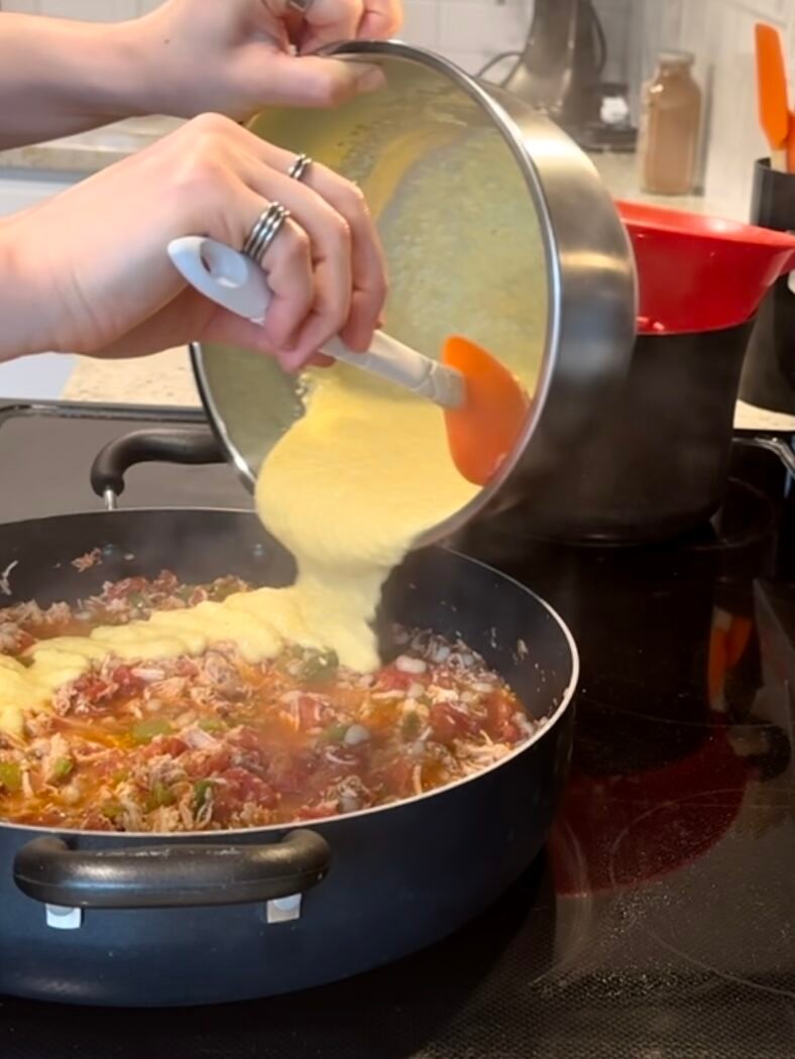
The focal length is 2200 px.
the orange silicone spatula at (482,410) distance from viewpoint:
100.8 cm
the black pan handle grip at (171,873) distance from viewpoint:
79.5 cm
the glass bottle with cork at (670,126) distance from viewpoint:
187.3 cm
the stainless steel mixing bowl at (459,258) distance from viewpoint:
109.4 cm
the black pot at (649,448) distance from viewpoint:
117.7 cm
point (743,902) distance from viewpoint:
92.8 cm
